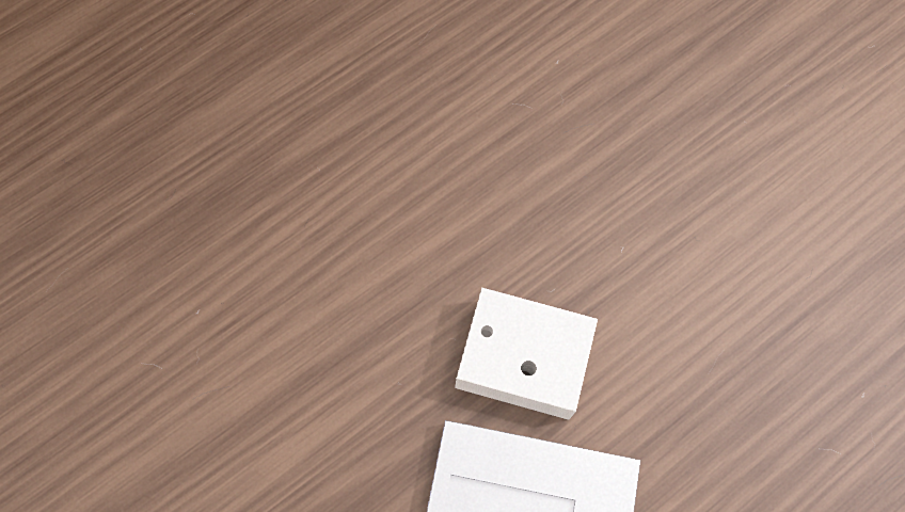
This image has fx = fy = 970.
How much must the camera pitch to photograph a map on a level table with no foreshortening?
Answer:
approximately 19°
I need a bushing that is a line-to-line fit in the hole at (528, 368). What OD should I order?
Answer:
approximately 1 centimetre
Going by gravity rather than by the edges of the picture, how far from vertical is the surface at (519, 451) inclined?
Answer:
approximately 90°
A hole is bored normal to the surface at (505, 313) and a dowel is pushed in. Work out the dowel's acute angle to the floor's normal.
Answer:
approximately 0°
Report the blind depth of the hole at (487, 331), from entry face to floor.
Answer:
approximately 1 centimetre
